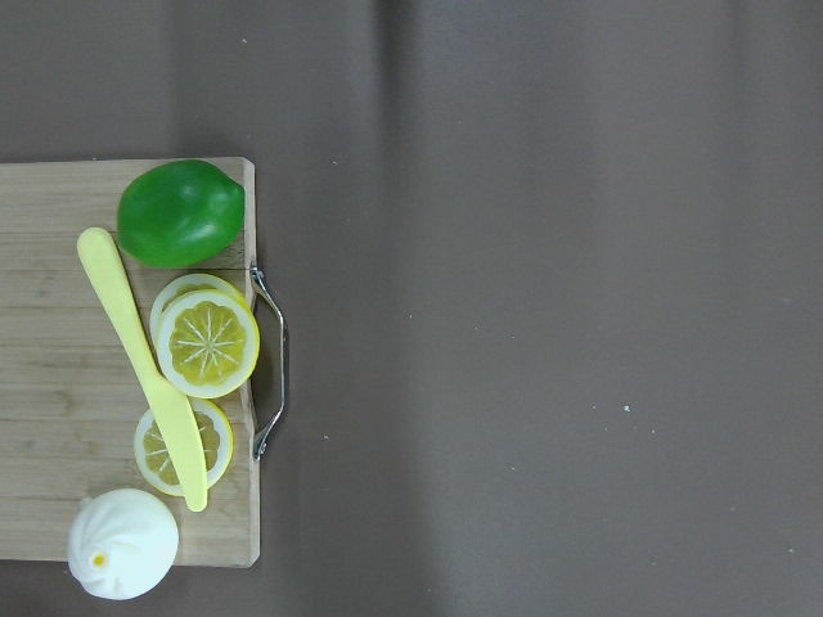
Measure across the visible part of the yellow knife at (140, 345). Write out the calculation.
Real size ≈ 16.7 cm
Edge pixels: (90, 229), (206, 496)
Apparent size = √((206 - 90)² + (496 - 229)²) = 291 px
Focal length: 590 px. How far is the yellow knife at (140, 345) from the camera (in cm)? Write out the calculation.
Depth = focal length · real size / apparent size = 590 · 16.7 / 291 = 33.9 cm
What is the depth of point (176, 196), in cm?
29.7
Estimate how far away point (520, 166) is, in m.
0.346
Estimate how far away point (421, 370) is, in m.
0.352
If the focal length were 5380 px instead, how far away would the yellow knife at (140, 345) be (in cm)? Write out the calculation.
Depth = focal length · real size / apparent size = 5380 · 16.7 / 291 = 308.7 cm
